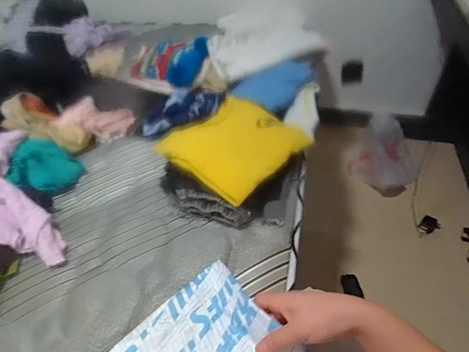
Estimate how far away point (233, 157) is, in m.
0.646
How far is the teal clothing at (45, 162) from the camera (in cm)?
71.1
